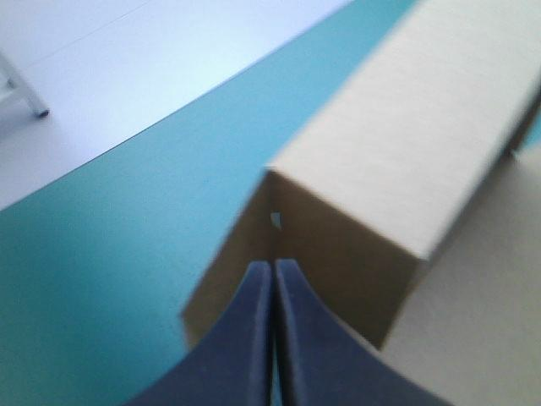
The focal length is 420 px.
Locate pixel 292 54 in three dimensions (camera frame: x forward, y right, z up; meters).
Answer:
(0.669, 0.039, 0.204)

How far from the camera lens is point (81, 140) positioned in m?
1.309

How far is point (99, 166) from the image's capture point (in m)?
0.575

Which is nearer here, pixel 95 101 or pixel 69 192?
pixel 69 192

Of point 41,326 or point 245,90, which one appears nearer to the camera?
point 41,326

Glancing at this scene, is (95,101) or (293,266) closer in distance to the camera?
(293,266)

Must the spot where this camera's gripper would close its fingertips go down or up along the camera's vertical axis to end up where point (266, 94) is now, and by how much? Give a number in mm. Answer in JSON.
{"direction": "up", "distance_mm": 163}

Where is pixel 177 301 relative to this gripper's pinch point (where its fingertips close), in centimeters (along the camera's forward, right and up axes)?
(33.4, -9.8, -9.8)

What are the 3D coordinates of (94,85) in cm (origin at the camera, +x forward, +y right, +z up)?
(145.5, -59.8, 33.6)

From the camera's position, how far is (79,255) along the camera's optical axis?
1.629 feet

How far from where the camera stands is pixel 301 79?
0.635 meters

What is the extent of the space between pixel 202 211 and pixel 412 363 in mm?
282

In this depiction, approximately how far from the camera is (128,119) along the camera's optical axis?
52.75 inches

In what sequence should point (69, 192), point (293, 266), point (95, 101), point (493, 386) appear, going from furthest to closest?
point (95, 101) → point (69, 192) → point (493, 386) → point (293, 266)

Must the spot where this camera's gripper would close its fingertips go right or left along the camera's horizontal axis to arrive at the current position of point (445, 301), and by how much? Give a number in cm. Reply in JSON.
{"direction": "right", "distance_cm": 17.8}

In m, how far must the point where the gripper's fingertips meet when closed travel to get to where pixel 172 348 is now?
0.349

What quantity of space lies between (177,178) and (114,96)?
98.4 centimetres

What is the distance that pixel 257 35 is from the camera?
1523 millimetres

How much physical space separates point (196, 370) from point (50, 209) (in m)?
0.541

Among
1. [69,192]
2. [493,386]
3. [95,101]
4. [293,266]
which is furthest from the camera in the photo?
[95,101]

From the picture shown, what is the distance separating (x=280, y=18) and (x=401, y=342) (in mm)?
1397

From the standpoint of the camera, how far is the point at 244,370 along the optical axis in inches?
2.66

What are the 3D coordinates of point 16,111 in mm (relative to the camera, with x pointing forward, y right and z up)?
(1414, -839, 237)

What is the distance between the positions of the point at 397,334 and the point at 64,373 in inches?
13.02

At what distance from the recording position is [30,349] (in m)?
0.436

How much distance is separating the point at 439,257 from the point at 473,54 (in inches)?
10.63

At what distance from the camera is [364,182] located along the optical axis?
197 millimetres
